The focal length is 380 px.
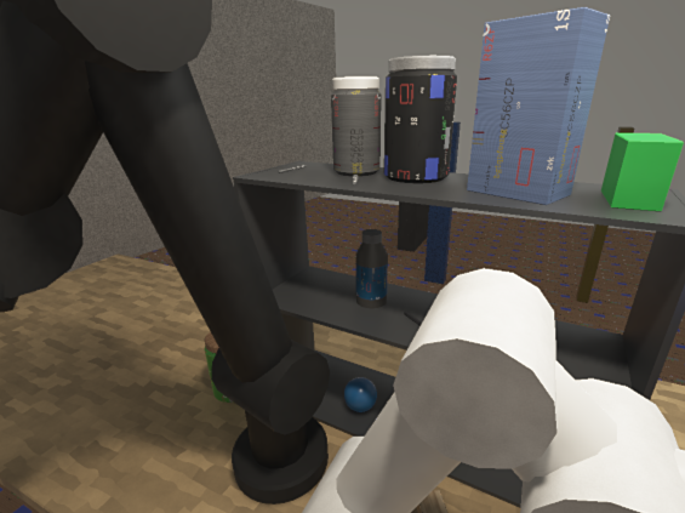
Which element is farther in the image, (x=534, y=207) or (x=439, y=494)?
(x=439, y=494)

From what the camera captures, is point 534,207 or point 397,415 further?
point 534,207

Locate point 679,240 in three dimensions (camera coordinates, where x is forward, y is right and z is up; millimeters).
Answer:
(360, 324, 15)

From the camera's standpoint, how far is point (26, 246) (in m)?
0.327

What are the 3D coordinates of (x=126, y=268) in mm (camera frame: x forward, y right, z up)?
(1268, -702, -40)

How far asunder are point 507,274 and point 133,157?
0.985 feet

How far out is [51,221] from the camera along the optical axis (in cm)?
33.6

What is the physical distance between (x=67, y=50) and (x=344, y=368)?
64.4 cm

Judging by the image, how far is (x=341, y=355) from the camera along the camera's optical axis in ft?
2.657

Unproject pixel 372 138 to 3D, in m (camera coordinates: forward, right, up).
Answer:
(0.518, 0.041, 0.158)

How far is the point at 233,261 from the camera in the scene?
375 mm

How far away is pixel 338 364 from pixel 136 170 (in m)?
0.564

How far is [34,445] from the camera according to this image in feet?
2.040

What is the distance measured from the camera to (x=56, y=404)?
0.706 m

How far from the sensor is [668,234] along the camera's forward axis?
0.398 meters

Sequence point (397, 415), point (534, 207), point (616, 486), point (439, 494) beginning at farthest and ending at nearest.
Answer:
point (439, 494)
point (534, 207)
point (397, 415)
point (616, 486)

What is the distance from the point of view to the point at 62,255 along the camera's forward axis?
348 mm

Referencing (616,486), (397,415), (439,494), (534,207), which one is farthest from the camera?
(439,494)

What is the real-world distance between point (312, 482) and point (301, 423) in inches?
3.97

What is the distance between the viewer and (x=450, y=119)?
1.526 ft

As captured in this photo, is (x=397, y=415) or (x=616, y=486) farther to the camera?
(x=397, y=415)

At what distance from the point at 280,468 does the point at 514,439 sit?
1.348 feet

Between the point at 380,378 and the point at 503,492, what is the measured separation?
0.279 m
